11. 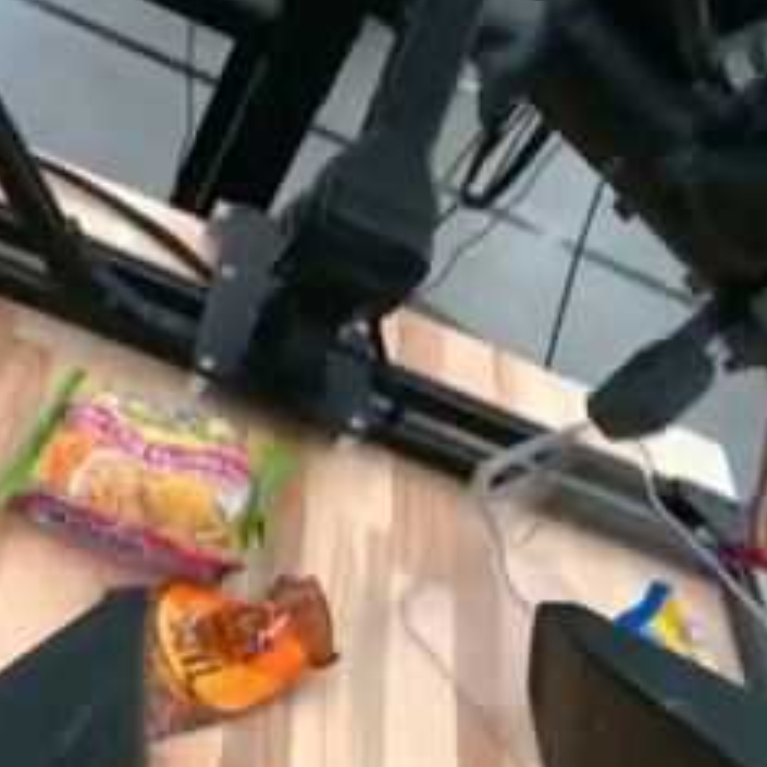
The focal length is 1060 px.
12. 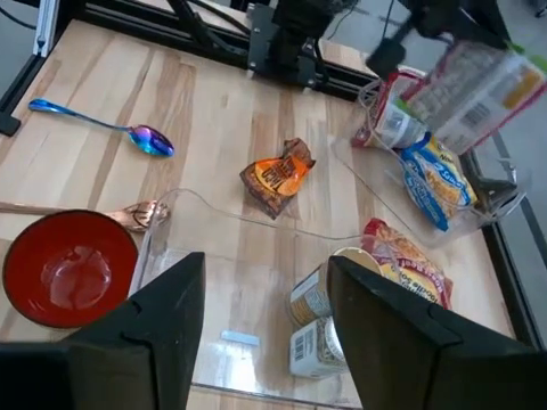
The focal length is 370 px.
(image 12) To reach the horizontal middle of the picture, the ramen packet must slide left.
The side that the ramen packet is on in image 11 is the left.
